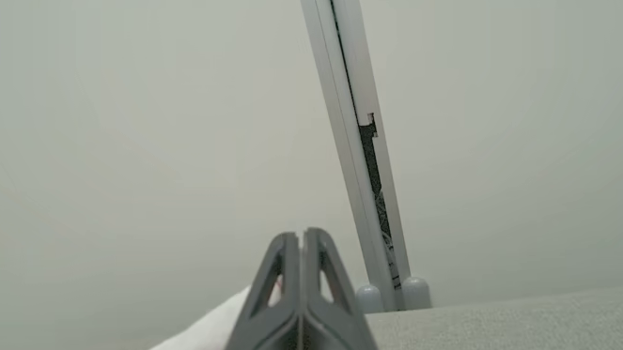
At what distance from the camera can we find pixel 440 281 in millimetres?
679

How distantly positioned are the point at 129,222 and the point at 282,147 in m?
0.280

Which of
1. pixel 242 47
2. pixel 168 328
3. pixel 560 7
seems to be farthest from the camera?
pixel 168 328

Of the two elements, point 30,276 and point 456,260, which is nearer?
point 456,260

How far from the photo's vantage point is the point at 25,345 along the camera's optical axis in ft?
2.773

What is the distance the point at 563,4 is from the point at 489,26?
8.0 centimetres

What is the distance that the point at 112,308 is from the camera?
78.3 centimetres

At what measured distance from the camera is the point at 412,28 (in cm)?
56.3

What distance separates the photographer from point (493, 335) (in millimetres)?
375

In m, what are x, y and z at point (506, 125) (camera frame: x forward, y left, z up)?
(0.585, -0.237, 0.061)

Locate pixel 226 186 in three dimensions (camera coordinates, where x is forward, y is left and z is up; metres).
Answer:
(0.673, 0.124, -0.017)

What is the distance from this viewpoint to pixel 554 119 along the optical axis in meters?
0.572

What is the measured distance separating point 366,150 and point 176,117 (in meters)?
0.268

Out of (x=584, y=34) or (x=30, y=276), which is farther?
(x=30, y=276)

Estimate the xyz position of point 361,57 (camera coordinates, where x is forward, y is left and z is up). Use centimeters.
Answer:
(58.6, -6.0, 14.6)

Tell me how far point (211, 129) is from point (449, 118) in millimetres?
316

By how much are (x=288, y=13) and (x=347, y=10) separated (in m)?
0.073

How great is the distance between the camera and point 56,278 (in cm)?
78.1

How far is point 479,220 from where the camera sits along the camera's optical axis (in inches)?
25.03

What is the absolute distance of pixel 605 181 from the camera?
23.11 inches

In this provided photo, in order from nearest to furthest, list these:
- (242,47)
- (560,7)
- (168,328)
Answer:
(560,7) → (242,47) → (168,328)

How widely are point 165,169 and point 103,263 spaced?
211 mm
